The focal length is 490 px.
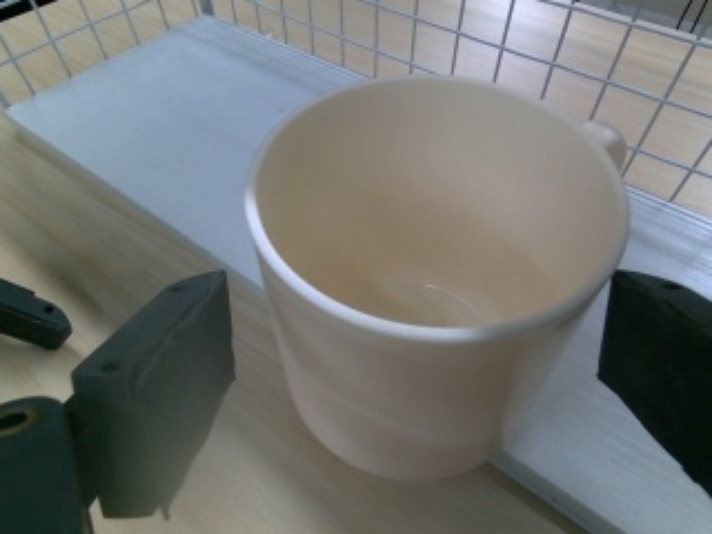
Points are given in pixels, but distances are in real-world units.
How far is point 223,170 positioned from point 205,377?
0.182 m

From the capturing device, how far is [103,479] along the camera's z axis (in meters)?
0.068

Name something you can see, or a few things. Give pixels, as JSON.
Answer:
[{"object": "brass-coloured rivet", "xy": [10, 423]}]

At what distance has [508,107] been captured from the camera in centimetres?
11.7

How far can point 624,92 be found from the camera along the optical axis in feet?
1.014

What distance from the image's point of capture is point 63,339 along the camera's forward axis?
0.195m

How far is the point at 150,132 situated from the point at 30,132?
7.1cm

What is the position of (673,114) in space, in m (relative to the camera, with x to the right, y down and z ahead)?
(0.201, -0.097, 0.297)

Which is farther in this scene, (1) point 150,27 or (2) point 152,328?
(1) point 150,27

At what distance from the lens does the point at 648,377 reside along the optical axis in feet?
0.278

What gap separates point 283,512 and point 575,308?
132 mm

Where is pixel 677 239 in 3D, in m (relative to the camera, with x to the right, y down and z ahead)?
(0.146, -0.013, 0.213)

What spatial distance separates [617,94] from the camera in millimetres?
308

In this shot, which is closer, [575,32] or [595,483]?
[595,483]

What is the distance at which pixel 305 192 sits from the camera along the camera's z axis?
123mm

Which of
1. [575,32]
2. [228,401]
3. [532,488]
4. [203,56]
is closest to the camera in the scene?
[532,488]

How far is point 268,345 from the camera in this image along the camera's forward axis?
7.94 inches

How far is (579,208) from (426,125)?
0.056 m
